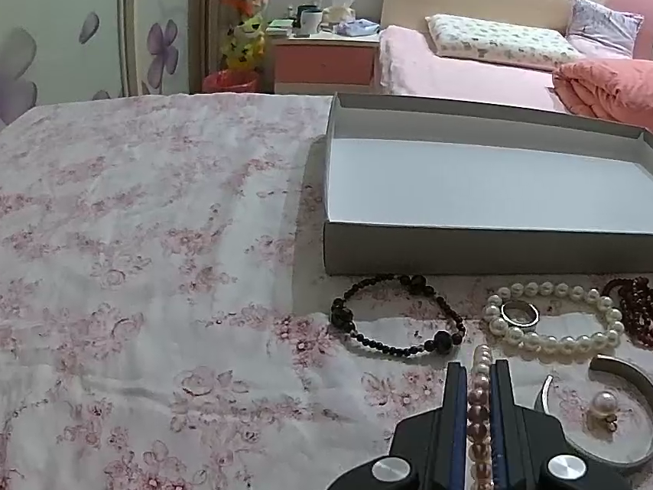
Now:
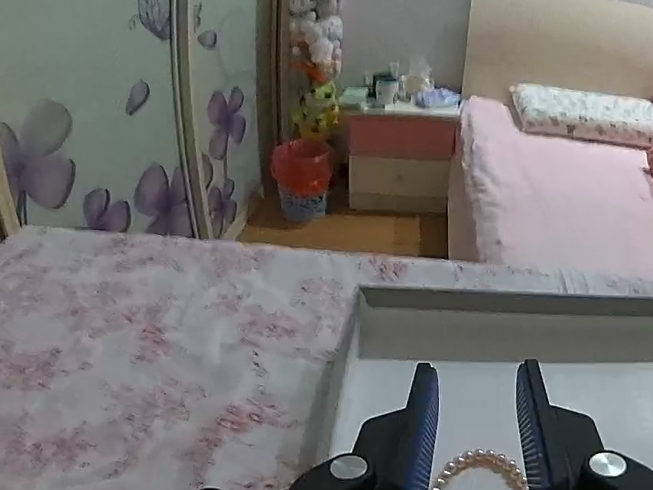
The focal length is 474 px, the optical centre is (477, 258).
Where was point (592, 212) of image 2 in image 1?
hidden
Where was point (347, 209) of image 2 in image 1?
hidden
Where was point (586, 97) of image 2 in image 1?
[497, 26]
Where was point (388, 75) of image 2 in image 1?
[313, 6]
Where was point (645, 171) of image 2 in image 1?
[550, 90]
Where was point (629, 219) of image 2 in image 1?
hidden
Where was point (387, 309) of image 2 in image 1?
[353, 108]
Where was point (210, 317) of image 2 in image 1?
[224, 127]
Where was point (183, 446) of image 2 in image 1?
[221, 182]
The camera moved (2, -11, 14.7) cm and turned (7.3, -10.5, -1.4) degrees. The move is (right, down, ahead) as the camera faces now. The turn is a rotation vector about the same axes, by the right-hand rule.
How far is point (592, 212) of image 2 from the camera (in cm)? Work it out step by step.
Same point in image 1: hidden, so can't triangulate
Depth by eye: about 120.5 cm
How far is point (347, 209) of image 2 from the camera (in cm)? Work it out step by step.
Same point in image 1: hidden, so can't triangulate
Depth by eye: about 200.7 cm
